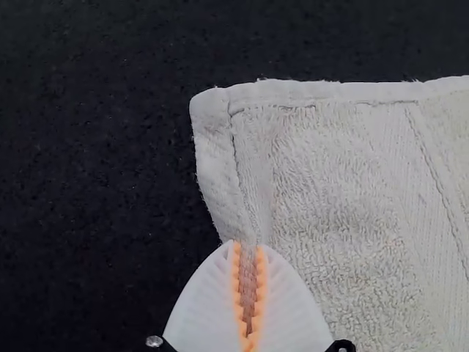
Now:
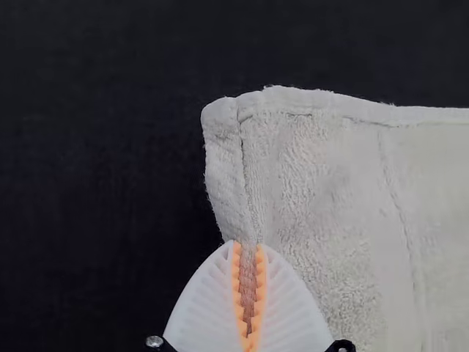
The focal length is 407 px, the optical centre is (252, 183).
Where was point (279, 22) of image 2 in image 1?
out of view
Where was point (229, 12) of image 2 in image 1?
out of view
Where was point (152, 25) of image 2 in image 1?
out of view
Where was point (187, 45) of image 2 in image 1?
out of view
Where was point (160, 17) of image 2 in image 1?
out of view
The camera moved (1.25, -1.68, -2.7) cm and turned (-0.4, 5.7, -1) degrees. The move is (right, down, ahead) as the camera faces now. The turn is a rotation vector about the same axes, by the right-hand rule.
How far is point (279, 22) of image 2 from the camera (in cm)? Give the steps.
Same point in image 1: out of view, so can't triangulate
Estimated depth ≈ 20.2 cm
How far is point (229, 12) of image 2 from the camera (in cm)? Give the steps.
Same point in image 1: out of view, so can't triangulate
Estimated depth ≈ 19.9 cm
